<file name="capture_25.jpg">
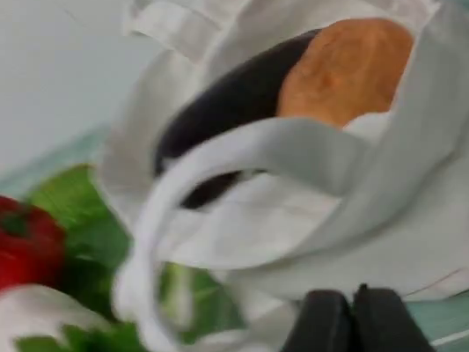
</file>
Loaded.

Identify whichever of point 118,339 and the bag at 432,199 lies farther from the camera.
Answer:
Point 118,339, I'd say.
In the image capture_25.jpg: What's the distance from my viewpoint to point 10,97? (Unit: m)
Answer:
Its depth is about 0.722 metres.
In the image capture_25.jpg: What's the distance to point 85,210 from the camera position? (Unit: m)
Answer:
0.565 metres, roughly.
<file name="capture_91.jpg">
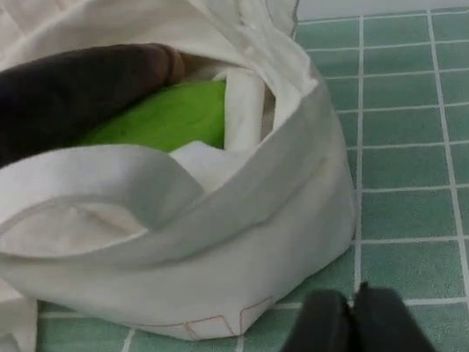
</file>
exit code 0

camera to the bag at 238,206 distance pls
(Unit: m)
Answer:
0.302 metres.
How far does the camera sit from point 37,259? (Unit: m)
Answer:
Somewhere near 0.306 metres.
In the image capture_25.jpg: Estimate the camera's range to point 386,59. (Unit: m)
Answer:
Approximately 0.371 metres.
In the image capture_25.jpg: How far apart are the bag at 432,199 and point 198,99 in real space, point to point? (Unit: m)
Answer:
It comes to 0.144 metres.
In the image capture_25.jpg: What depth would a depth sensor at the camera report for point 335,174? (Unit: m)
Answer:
Its depth is about 0.283 metres.
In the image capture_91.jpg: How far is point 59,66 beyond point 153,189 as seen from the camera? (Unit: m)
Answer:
0.125 metres behind.
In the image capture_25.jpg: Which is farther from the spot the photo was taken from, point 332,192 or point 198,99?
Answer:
The farther one is point 198,99.
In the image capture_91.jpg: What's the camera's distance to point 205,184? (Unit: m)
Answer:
0.291 metres, roughly.
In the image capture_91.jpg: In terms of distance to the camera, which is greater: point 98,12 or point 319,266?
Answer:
That would be point 98,12.
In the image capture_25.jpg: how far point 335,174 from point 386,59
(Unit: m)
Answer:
It's about 0.110 metres.
